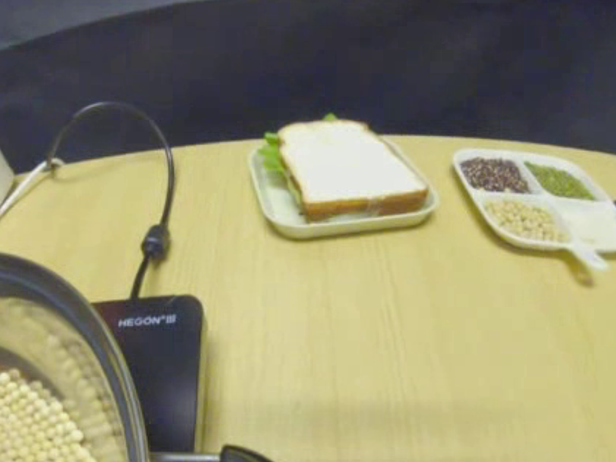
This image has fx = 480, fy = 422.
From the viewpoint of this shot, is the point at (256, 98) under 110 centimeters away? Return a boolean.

True

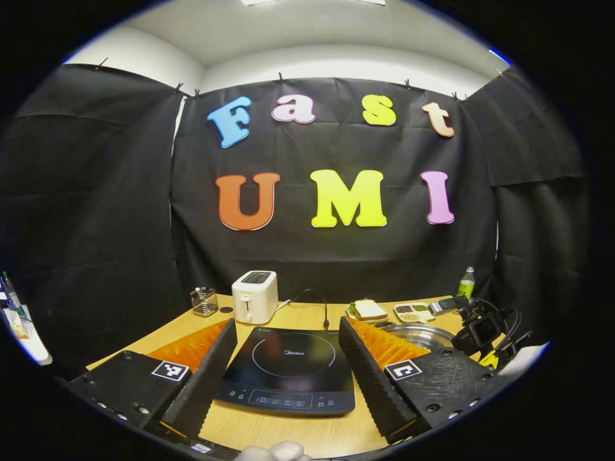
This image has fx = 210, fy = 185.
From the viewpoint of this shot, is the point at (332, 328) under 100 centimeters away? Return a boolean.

True

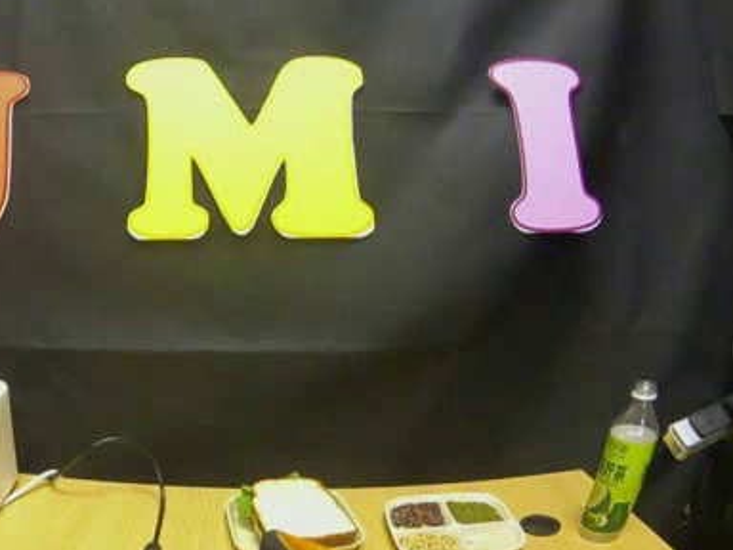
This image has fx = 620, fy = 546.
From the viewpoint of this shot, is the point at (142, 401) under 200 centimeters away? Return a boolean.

True

